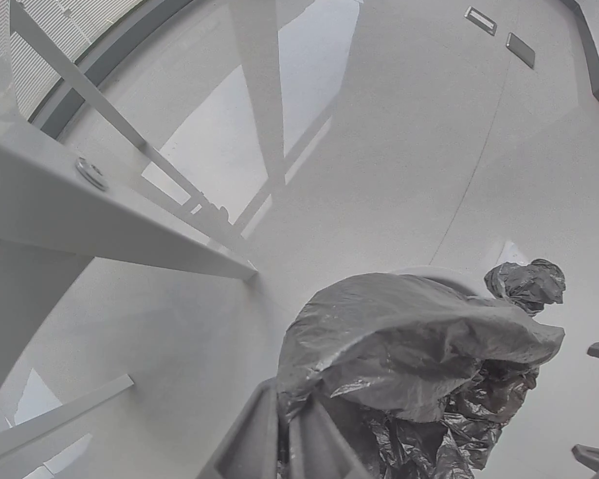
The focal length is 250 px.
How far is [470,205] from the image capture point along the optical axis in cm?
46.7

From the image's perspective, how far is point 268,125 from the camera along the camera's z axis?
1.558 ft

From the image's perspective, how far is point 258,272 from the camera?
42.6 cm

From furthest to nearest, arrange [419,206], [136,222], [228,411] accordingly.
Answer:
1. [419,206]
2. [228,411]
3. [136,222]

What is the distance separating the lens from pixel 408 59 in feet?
1.734

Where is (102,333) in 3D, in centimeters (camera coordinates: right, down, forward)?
(-38.8, 18.5, 38.9)

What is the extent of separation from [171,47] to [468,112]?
0.753 m

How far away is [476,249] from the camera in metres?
0.452

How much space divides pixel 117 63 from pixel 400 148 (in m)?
0.735

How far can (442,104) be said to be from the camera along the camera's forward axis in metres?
0.508

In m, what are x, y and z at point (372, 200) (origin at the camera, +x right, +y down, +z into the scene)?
(0.135, -0.072, 0.458)

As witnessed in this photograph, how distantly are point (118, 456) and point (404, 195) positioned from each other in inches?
32.02

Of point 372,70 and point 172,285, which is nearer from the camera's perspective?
point 172,285

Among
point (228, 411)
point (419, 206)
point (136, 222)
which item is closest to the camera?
point (136, 222)

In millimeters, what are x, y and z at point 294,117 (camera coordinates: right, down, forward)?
(-7, -246, 481)

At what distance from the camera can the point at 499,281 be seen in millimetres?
393

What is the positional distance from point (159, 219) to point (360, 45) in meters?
0.668

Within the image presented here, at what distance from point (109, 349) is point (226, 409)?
26.2cm

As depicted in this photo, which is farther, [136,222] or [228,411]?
[228,411]

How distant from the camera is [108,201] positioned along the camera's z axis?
0.219 feet

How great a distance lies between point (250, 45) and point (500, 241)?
71.5 cm

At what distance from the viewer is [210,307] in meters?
0.413

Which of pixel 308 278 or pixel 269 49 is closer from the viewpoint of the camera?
pixel 308 278
